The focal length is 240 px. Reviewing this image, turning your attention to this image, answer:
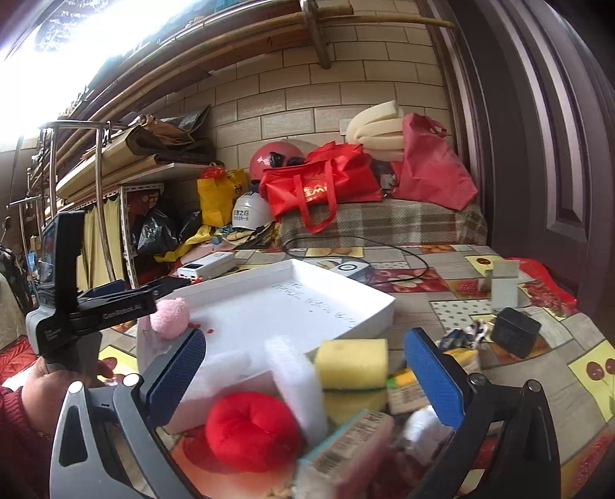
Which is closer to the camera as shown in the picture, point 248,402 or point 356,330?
point 248,402

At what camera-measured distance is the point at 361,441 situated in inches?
4.05

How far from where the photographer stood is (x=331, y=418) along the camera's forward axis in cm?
14.9

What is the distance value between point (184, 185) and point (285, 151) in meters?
0.685

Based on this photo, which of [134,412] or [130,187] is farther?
[130,187]

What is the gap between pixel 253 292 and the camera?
1.388 ft

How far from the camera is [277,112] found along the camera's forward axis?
1009mm

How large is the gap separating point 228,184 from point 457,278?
0.907 meters

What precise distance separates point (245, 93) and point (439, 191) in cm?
106.4

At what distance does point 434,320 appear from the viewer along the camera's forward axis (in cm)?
29.3

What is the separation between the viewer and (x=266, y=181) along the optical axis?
80.4 centimetres

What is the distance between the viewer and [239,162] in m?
1.122

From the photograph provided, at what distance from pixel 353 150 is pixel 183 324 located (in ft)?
2.299

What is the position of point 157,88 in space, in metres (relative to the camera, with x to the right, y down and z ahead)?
(-0.862, -1.010, 0.915)

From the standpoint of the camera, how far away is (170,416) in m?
0.063

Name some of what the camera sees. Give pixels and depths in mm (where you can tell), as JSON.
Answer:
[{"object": "red round plush", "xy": [250, 434], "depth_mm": 115}, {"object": "pink plush toy", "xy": [171, 313], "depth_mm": 281}, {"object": "white block", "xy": [504, 288], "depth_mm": 277}, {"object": "blurred teal box", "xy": [346, 441], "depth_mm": 104}, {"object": "black cube", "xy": [515, 336]}, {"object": "yellow sponge", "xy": [354, 363], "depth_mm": 167}]

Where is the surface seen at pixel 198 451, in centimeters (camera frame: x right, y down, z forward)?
(-8.7, 15.6, 13.2)

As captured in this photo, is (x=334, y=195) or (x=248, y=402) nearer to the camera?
(x=248, y=402)
